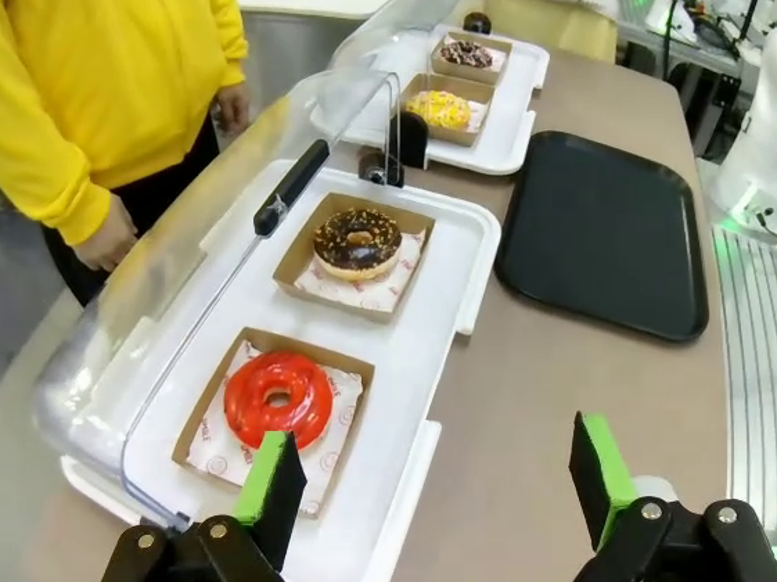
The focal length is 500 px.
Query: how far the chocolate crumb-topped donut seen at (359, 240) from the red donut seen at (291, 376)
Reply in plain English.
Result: Straight-line distance, the chocolate crumb-topped donut seen at (359, 240) to the red donut seen at (291, 376): 7.1 inches.
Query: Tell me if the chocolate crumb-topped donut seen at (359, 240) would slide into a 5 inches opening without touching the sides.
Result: Yes
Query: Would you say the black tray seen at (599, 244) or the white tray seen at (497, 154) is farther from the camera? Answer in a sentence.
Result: Checking the black tray seen at (599, 244) against the white tray seen at (497, 154), the farther from the camera turns out to be the white tray.
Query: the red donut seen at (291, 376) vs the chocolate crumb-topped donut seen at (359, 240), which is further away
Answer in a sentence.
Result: Between the red donut seen at (291, 376) and the chocolate crumb-topped donut seen at (359, 240), the object deeper in the scene is the chocolate crumb-topped donut.
